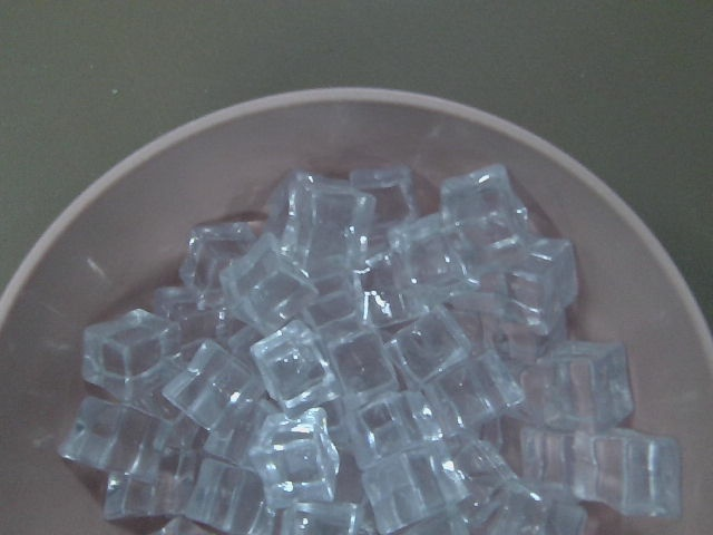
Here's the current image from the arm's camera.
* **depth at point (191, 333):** 0.178 metres
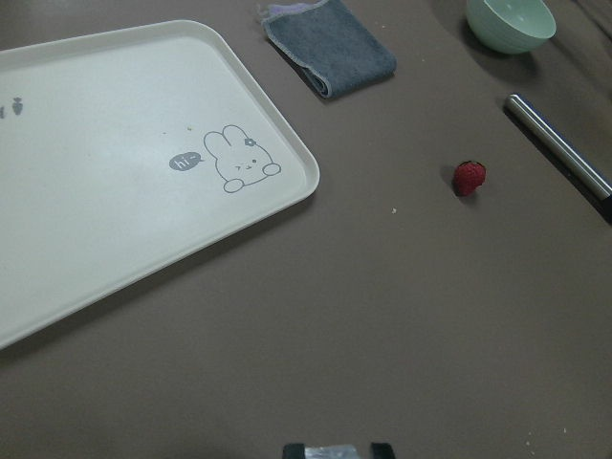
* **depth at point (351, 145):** 0.449 metres
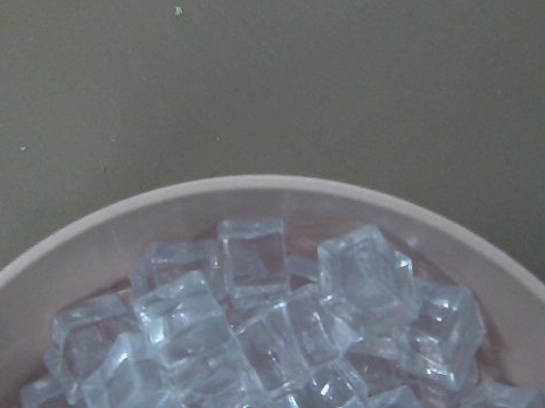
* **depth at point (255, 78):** 0.240 metres
